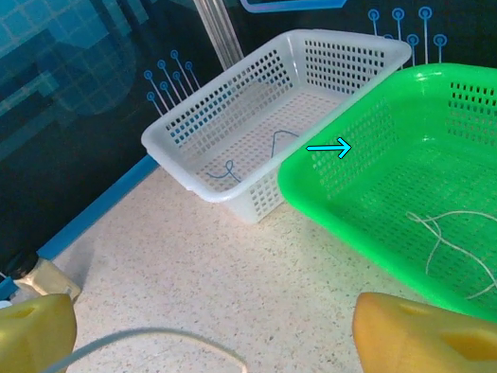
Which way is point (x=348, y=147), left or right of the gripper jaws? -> right
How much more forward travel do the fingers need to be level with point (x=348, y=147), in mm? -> 358
